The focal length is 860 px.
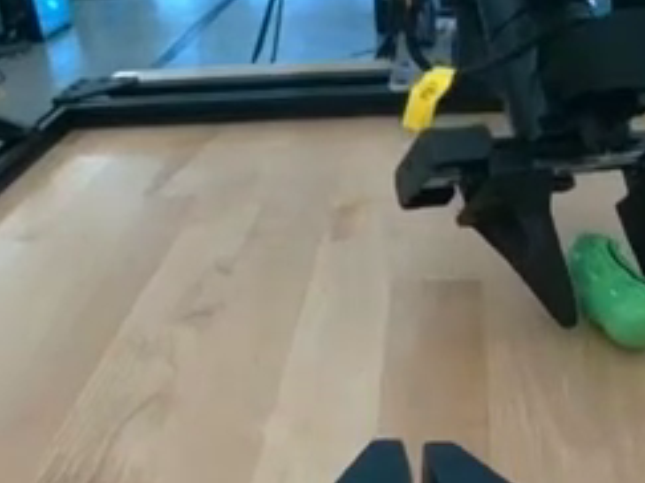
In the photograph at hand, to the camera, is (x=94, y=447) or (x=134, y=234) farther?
(x=134, y=234)

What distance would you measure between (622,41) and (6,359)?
1.085ft

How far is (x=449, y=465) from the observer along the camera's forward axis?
0.313 feet

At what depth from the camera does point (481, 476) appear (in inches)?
3.58

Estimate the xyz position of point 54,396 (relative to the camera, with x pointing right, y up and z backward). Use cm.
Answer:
(-12.5, -7.3, -40.0)

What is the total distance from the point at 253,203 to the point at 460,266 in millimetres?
169

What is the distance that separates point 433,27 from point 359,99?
0.159 metres

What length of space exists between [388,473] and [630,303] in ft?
1.041

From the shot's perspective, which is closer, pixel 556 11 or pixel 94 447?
pixel 94 447

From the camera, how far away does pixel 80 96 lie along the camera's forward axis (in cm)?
78.9

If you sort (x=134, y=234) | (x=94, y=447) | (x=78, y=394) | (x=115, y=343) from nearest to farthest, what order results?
(x=94, y=447), (x=78, y=394), (x=115, y=343), (x=134, y=234)

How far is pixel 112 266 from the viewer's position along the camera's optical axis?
0.518 metres

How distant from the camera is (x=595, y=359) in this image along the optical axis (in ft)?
1.269

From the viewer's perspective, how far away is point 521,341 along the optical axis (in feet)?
1.331

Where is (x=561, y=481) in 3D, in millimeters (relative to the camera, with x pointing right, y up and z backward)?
(91, -91, -317)

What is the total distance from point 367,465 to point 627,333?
1.031ft

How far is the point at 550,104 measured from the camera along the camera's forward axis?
0.409 metres

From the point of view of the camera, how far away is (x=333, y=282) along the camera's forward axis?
0.476 m

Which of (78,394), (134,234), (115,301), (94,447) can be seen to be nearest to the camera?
(94,447)

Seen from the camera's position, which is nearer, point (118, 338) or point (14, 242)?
point (118, 338)

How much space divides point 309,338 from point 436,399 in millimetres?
82

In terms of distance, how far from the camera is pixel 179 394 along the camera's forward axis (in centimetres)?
39.3

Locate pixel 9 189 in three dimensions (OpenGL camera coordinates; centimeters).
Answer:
(-23.1, 3.7, -64.8)
